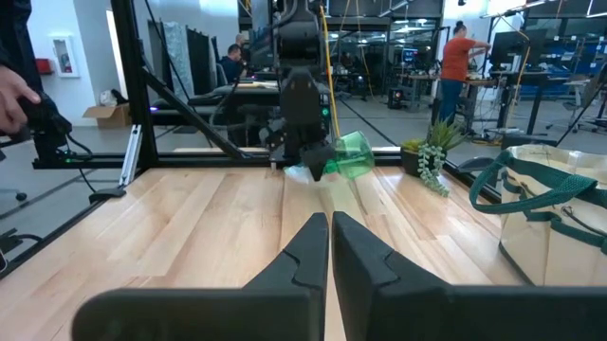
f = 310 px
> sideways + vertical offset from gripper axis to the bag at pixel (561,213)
9.2 inches right, 3.1 inches down.
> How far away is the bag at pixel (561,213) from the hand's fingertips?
11.5 inches.
